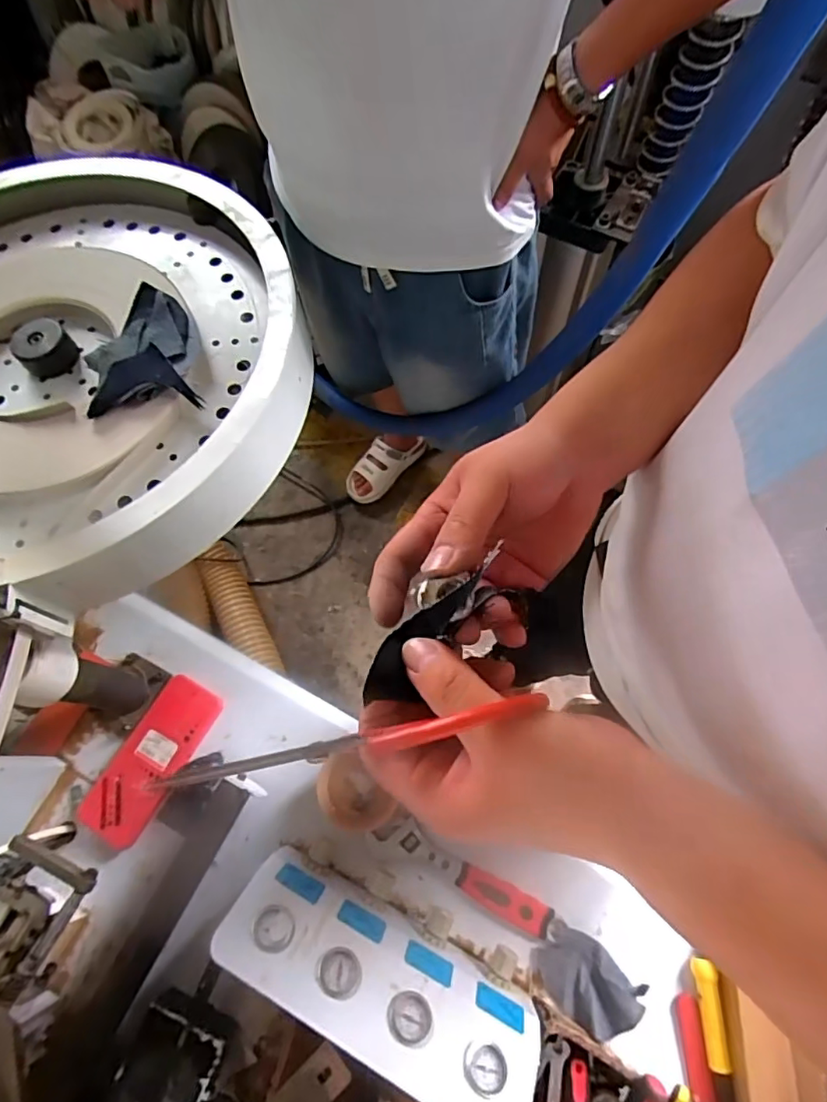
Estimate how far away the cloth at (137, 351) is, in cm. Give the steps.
Endpoints: (143, 283), (143, 400)
Real size ≈ 14.2 cm
Size in pixels = 400 - 283 = 117 px
Focal length ≈ 550 px
Depth = focal length × real size / size in pixels = 550 × 14.2 / 117 = 66.8 cm
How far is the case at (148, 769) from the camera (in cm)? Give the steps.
Endpoints: (202, 686), (98, 837)
Real size ≈ 27.6 cm
Size in pixels = √((202 - 98)² + (837 - 686)²) = 183 px
Depth = focal length × real size / size in pixels = 550 × 27.6 / 183 = 83.0 cm
